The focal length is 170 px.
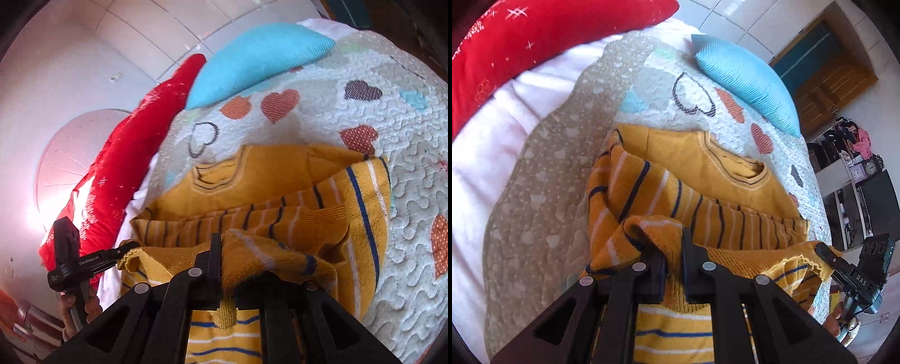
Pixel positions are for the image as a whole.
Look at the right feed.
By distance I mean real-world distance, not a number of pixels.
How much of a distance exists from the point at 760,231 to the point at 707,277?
0.18m

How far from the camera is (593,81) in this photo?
0.22 m

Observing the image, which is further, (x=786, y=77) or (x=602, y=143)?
(x=786, y=77)

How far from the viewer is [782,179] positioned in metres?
0.37

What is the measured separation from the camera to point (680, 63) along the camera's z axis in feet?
1.19

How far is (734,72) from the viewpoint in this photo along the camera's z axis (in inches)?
13.34

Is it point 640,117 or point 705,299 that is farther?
point 640,117

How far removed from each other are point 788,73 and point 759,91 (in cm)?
297.9

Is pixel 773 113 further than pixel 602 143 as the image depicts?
Yes

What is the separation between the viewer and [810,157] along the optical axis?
70.27 inches

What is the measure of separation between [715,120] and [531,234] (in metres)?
0.35

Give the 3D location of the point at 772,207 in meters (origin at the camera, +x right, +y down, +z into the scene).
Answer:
(0.181, 0.038, 0.278)

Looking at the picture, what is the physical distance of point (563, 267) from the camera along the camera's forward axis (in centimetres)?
12.4

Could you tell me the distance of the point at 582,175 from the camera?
0.549ft

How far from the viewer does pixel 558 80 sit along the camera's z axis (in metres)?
0.20

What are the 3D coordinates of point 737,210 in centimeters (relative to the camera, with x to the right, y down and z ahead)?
(8.2, 3.1, 21.1)

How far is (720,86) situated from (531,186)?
1.533 feet
